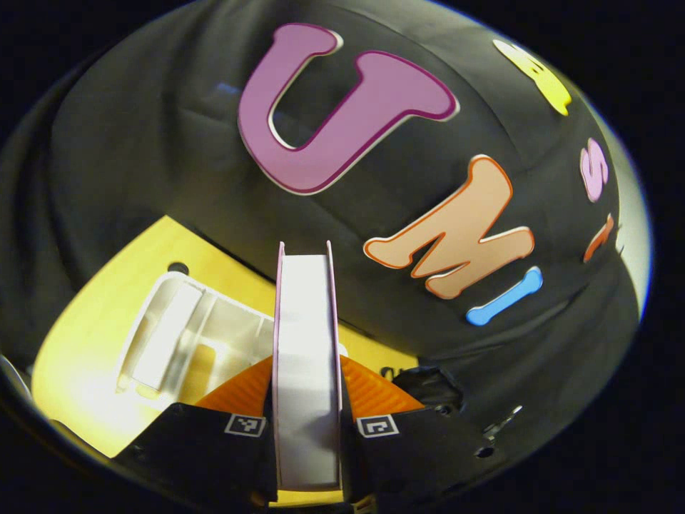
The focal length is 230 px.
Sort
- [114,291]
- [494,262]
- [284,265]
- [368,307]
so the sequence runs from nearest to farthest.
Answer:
[284,265] → [114,291] → [494,262] → [368,307]

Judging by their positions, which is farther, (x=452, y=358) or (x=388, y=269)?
(x=452, y=358)

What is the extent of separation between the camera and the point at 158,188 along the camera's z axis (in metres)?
0.37

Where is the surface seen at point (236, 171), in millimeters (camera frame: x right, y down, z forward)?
(-185, -177, 352)

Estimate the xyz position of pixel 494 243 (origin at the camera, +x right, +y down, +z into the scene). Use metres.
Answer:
(0.321, -0.034, 0.403)

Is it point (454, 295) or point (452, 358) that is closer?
point (454, 295)

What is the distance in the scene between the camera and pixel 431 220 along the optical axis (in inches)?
14.98

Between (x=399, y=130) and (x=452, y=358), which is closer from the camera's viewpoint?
(x=399, y=130)

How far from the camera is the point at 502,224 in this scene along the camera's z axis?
1.200ft

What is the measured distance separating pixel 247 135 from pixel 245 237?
9.91 inches

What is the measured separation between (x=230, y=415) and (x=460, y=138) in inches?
16.78

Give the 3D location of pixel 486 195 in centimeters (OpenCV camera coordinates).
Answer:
(25.9, -12.2, 33.2)

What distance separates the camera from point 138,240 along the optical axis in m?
0.37

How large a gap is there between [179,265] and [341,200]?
392 mm

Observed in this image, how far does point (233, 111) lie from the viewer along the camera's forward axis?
0.892ft

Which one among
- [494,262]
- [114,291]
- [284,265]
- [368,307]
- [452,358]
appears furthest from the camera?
[452,358]

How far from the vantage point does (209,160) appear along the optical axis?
0.33 m

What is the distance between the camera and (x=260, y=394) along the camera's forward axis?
86 millimetres

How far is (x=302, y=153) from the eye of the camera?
31.4 centimetres

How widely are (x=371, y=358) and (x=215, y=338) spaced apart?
0.53 metres

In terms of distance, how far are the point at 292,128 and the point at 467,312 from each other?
0.68 metres

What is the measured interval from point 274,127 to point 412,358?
997 millimetres

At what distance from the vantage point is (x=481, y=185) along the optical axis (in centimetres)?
32.2
